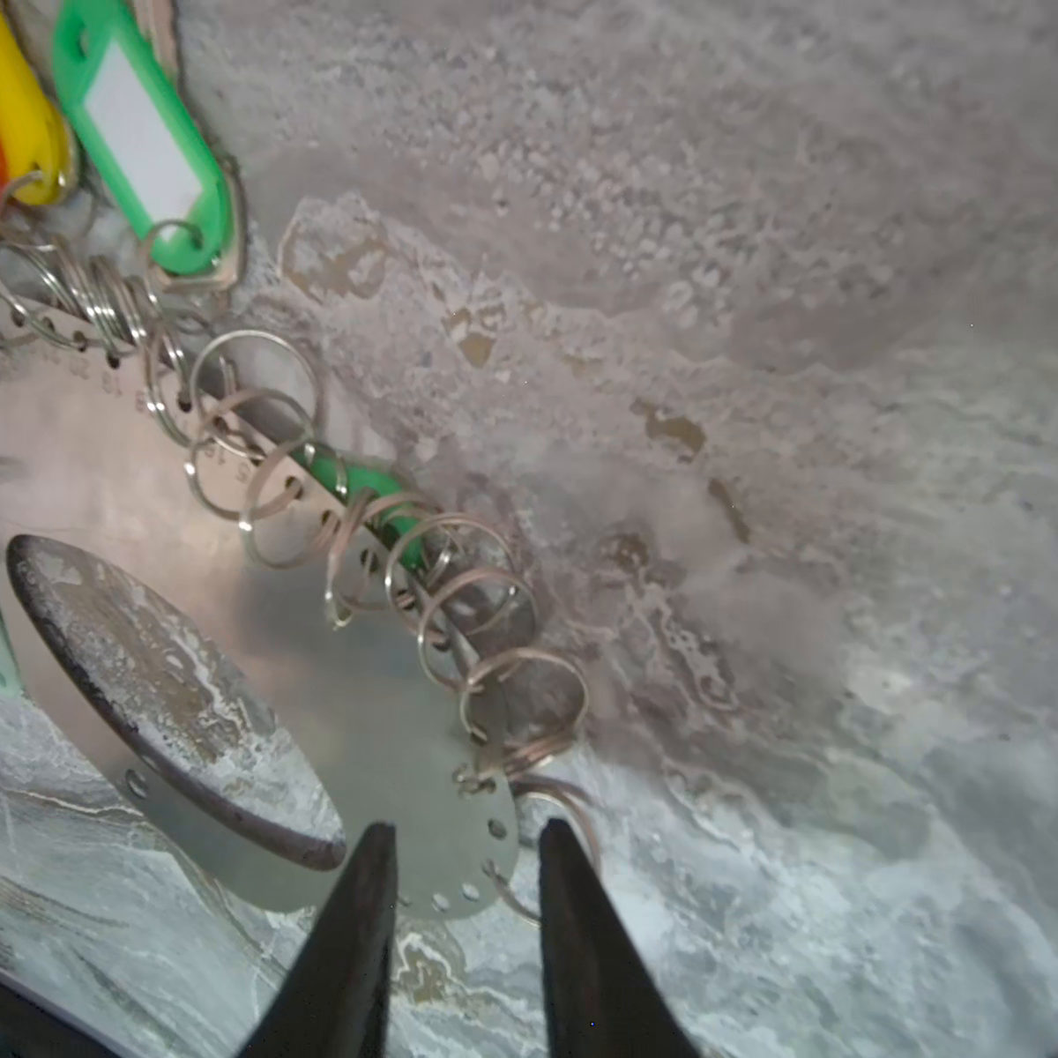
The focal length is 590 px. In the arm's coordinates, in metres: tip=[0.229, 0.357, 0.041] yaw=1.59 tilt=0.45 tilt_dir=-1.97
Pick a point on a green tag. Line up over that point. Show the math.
Green tag: pixel (126, 112)
Going straight down, the gripper lands at: (499, 772)
Error right in the image ≈ -0.073 m
Error up in the image ≈ 0.109 m
Image right, in the arm's axes = (cos(yaw), sin(yaw)) = (cos(1.59), sin(1.59)) = (-0.019, 1.000)
Image up, in the arm's axes = (-sin(yaw), cos(yaw)) = (-1.000, -0.019)
Move = error right × image right + error up × image up = -0.073 × (-0.019, 1.000) + 0.109 × (-1.000, -0.019) = (-0.108, -0.075) m
Goal = tip + move = (0.229, 0.357) + (-0.108, -0.075) = (0.121, 0.282) m
Distance to move = √((-0.108)² + (-0.075)²) = 0.131 m
Lined up before the move (within 0.02 m)? 0.131 ≥ 0.02, so no
